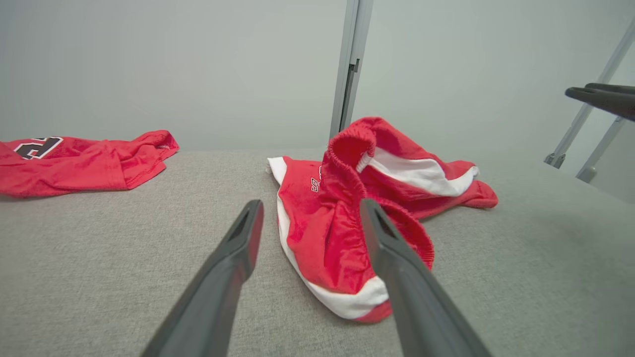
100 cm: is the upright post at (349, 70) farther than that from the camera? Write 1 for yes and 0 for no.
0

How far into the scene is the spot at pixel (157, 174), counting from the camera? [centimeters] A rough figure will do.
33 cm.

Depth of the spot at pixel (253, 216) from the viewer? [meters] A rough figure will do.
I'd estimate 0.09 m.

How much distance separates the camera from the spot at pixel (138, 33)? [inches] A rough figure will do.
That's 20 in.

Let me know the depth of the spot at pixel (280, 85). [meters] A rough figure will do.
The camera is 0.65 m from the spot at pixel (280, 85).

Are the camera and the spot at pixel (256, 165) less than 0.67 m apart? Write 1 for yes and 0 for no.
1

